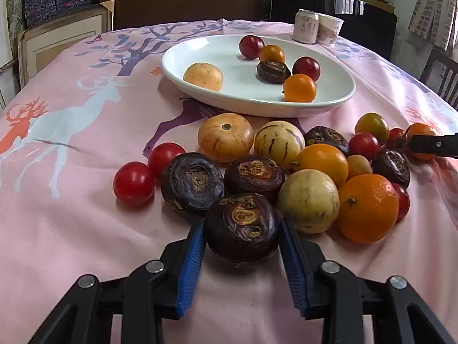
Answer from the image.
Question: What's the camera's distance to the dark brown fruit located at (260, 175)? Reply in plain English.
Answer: Along the camera's viewing axis, the dark brown fruit located at (260, 175) is 15.1 centimetres out.

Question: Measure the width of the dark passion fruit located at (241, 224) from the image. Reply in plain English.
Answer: The span of the dark passion fruit located at (241, 224) from edge to edge is 3.6 centimetres.

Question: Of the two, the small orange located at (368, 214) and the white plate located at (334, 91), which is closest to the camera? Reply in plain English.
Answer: Looking at the small orange located at (368, 214) and the white plate located at (334, 91), what sits nearer the lens is the small orange.

